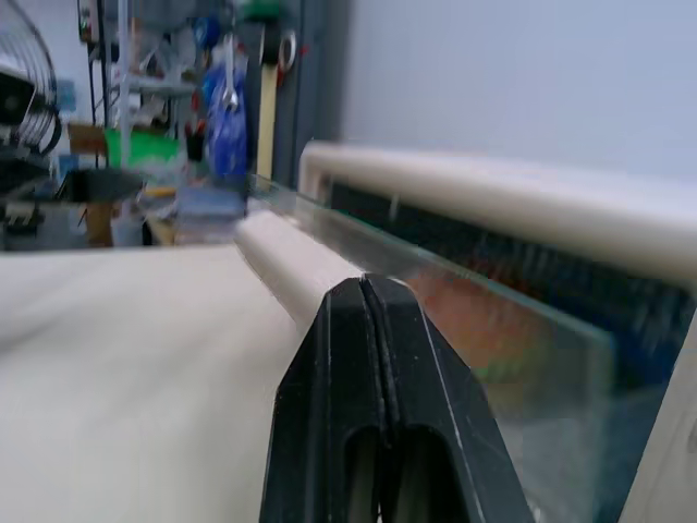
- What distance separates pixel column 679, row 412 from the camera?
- Maybe 4.8 inches.
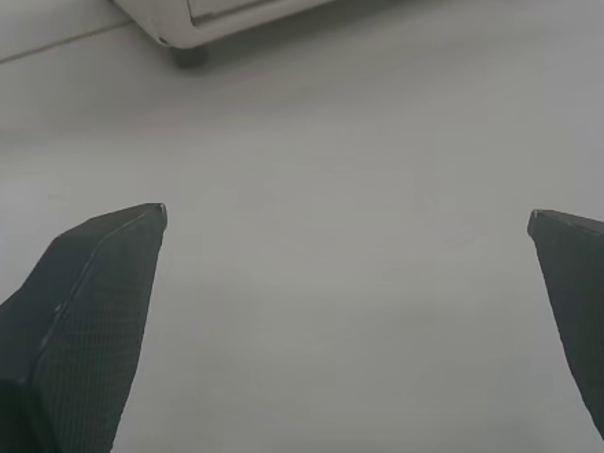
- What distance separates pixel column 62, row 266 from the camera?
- Maybe 2.8 inches.
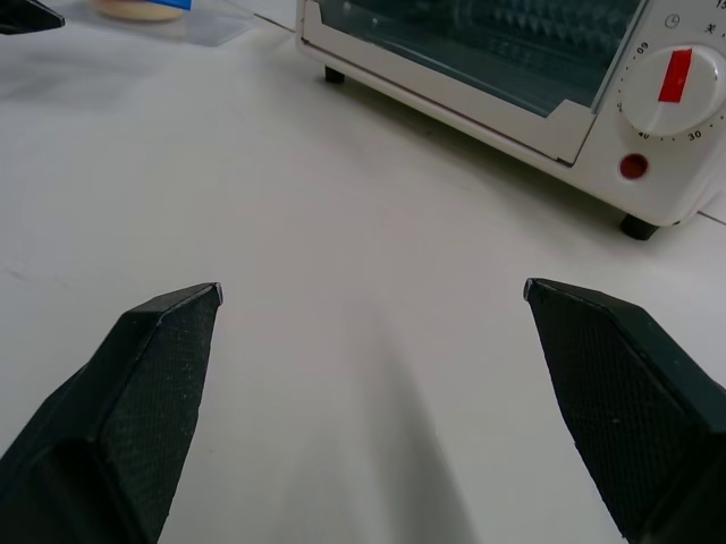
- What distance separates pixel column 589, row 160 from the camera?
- Maybe 9.8 inches.
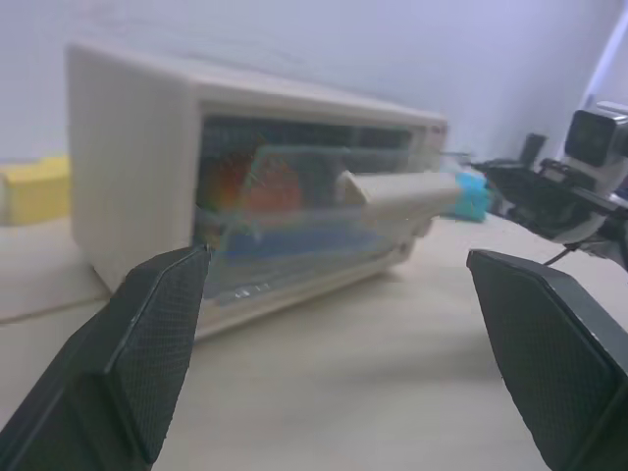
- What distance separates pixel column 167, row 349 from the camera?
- Maybe 2.9 inches.
